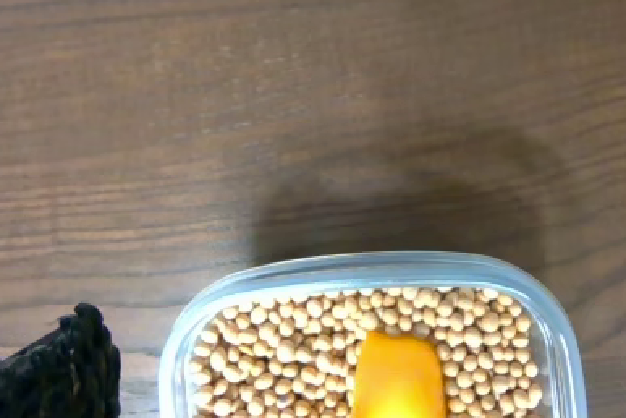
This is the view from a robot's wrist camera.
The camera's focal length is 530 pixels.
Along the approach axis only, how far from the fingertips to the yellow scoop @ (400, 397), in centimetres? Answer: Roughly 6.4 cm.
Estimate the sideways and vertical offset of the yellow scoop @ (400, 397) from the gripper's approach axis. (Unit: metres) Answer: Go 0.015 m right and 0.088 m down.
